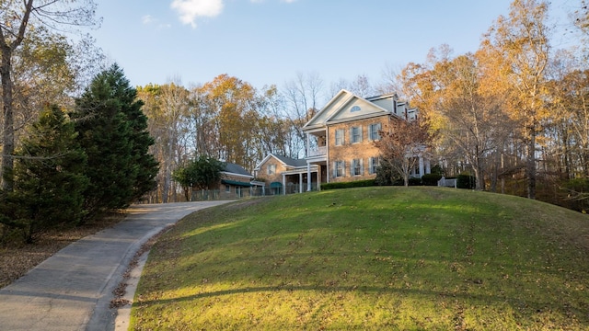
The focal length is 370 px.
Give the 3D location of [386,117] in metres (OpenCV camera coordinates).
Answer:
(6.97, -3.64, 28.22)

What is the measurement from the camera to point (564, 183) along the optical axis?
27203 mm

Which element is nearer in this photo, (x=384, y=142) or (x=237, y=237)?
(x=237, y=237)

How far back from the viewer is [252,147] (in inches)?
2212

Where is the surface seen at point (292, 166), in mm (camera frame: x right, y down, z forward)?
(-259, 155, 42188)

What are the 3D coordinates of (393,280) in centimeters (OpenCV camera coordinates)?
(214, 250, 809)

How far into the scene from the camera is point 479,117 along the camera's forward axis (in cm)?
2247

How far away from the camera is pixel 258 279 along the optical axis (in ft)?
29.7

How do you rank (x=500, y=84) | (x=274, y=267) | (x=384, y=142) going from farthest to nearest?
(x=500, y=84)
(x=384, y=142)
(x=274, y=267)

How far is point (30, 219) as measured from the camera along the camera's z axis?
13203mm

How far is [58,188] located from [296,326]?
11.3 metres

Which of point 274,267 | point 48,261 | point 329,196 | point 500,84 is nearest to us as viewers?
point 274,267

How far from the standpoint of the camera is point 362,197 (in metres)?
16.2

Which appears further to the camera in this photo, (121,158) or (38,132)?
(121,158)

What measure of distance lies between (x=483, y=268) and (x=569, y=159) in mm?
31702

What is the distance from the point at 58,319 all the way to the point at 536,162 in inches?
1307

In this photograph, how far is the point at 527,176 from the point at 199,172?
28.8 meters

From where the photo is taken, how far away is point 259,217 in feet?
51.7

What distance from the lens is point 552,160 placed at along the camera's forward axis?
30922 mm

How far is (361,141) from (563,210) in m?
15.7

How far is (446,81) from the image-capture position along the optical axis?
37.4 m

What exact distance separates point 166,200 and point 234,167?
8949 millimetres
